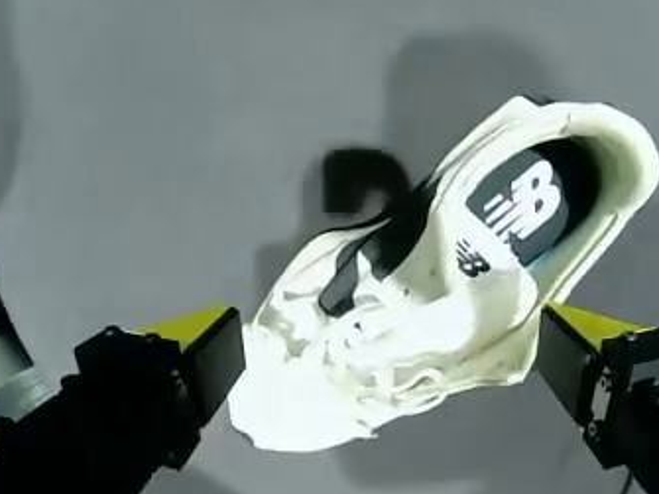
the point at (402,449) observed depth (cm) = 29.6
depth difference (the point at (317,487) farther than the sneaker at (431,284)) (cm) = 14.0
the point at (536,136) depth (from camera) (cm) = 16.1
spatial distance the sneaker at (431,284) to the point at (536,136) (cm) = 7.9
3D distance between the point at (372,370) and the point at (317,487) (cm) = 19.7
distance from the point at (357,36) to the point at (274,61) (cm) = 5.8
